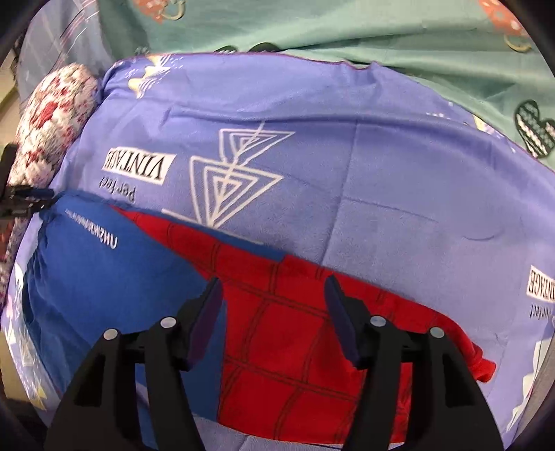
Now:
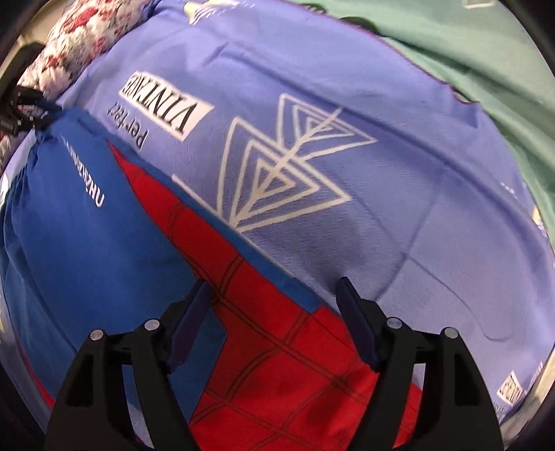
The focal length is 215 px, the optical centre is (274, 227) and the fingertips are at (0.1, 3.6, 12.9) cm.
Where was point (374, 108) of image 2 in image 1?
[287, 110]
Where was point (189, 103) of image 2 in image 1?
[159, 158]
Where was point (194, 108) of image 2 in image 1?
[163, 160]
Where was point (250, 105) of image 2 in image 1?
[200, 145]
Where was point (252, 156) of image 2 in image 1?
[209, 177]
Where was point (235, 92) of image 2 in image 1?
[187, 140]
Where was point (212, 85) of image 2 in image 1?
[171, 141]
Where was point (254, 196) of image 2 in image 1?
[218, 201]
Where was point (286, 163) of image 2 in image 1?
[232, 172]
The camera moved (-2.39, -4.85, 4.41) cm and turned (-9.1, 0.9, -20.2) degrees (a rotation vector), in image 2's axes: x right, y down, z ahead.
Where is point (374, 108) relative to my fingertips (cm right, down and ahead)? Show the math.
In image 1: (287, 110)
Lens distortion: too large to triangulate
Depth: about 14.1 cm
Right of the camera: about 8.1 cm
Down from the camera: about -9.7 cm
From the fingertips = (right, down, depth) - fingertips = (8.1, -9.7, 14.1) - (0.1, 3.6, 12.9) = (8.0, -13.3, 1.2) cm
Would closing now pinch that exact spot? no
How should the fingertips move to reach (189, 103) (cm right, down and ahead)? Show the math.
In image 1: (159, 158)
Lens distortion: significant, but it mostly cancels in the depth
With the camera's turn undone = (159, 158) rotated by (9.1, -0.9, 20.2) degrees = (185, 77)
Parallax in y = 77 - 103 = -26 px
Pixels from centre = 77 - 227 = -150 px
Depth = (focal length * move down - pixels from centre * move ahead) / parallax = (215 * (-4.85) - (-150) * 4.41) / (-26) = (-1042.75 - (-661.5)) / (-26) = -381.25 / (-26) = 14.7 cm
Right of the camera: about -7.1 cm
Down from the camera: about -10.3 cm
From the fingertips = (right, down, depth) - fingertips = (-7.1, -10.3, 14.7) - (0.1, 3.6, 12.9) = (-7.2, -13.9, 1.8) cm
Would closing now pinch that exact spot? no
